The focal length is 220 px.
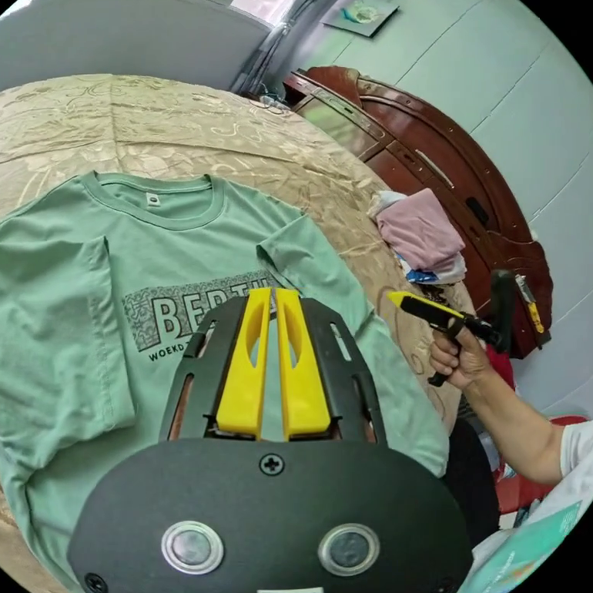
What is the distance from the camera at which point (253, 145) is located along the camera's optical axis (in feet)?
1.789

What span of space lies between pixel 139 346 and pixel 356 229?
613 millimetres

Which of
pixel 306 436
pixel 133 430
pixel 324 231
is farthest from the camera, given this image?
pixel 324 231

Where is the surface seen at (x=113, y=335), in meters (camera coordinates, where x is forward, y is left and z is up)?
(0.148, 0.162, -0.036)

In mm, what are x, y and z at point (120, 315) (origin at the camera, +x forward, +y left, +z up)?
(160, 164, -18)

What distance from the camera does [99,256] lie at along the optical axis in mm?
166

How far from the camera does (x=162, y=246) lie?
0.224 metres

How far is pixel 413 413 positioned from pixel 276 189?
53.4 centimetres

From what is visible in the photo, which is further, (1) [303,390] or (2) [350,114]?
(2) [350,114]

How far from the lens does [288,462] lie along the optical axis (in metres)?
0.046

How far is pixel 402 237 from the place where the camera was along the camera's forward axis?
2.225 feet

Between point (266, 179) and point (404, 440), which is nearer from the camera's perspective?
point (404, 440)

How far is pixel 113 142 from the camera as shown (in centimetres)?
25.1

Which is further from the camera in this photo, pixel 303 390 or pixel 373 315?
pixel 373 315

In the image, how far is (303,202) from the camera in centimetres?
49.8

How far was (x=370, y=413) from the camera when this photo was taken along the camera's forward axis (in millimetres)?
67

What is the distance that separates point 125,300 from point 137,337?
0.040 metres

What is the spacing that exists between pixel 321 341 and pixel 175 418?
0.064 metres

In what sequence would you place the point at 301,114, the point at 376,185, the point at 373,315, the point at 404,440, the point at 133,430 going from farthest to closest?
the point at 301,114 > the point at 376,185 > the point at 373,315 > the point at 404,440 > the point at 133,430

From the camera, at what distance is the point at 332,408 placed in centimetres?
6.7

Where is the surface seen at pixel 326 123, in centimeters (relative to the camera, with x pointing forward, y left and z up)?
(112.2, -21.9, 109.6)

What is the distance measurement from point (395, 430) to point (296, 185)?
57.8cm

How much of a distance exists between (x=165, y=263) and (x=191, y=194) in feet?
0.494
